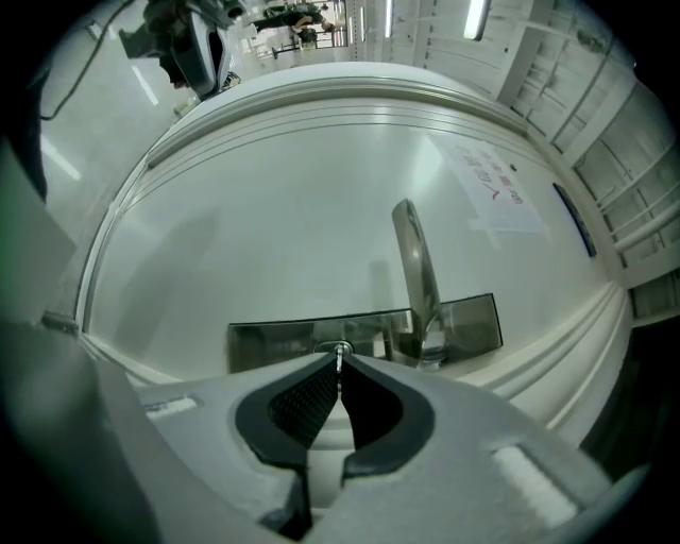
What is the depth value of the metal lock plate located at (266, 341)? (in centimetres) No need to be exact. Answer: 15 centimetres
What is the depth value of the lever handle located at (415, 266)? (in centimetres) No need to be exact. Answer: 11 centimetres
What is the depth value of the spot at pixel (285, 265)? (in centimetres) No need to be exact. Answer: 19 centimetres
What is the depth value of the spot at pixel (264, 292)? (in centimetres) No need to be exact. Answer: 17 centimetres
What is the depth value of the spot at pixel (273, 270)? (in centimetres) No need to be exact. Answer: 18 centimetres
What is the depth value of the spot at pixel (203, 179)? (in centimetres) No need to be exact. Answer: 28 centimetres
